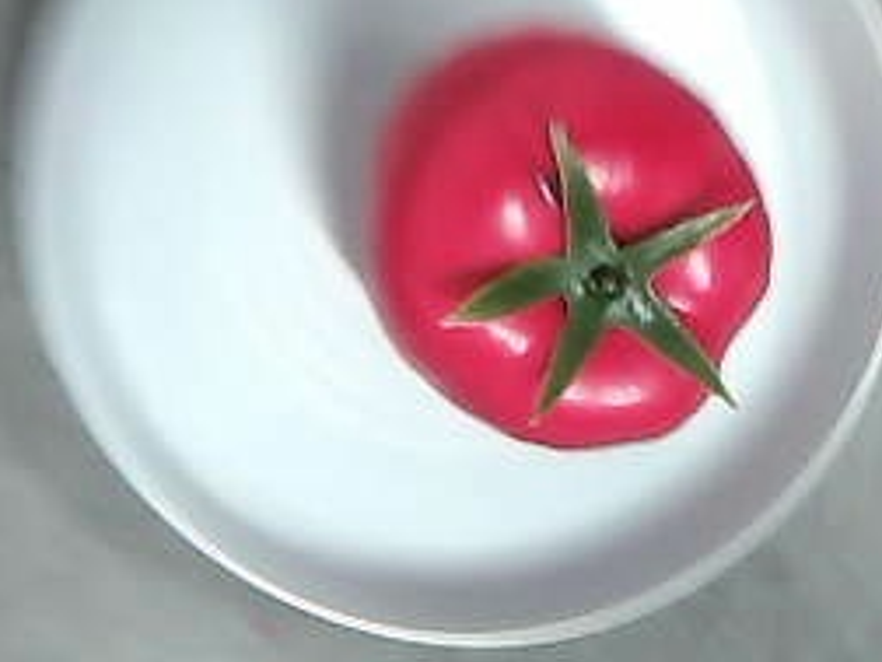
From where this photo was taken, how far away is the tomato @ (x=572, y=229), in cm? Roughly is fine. 28 centimetres
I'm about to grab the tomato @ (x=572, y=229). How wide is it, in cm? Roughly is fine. 7 centimetres
